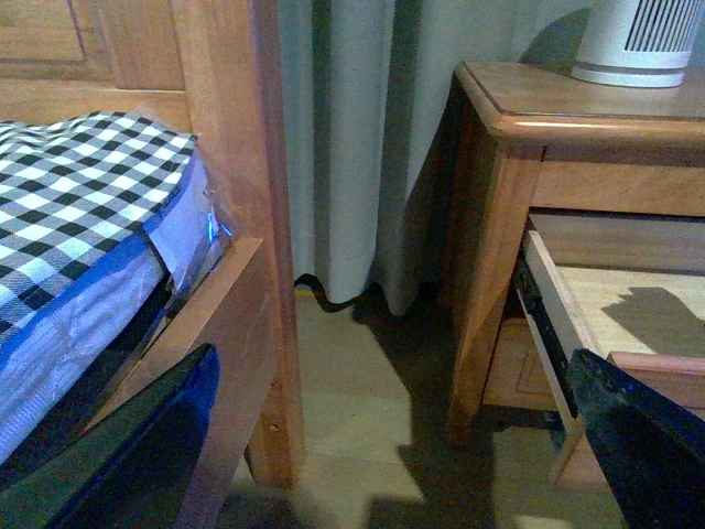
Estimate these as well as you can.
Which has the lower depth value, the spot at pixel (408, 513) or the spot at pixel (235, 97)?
the spot at pixel (235, 97)
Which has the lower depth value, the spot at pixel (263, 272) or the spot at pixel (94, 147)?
the spot at pixel (94, 147)
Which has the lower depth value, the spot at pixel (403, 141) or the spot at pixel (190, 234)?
the spot at pixel (190, 234)
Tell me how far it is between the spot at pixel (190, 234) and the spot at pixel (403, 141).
52.2 cm
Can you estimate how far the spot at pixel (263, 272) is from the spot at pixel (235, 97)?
14.8 cm
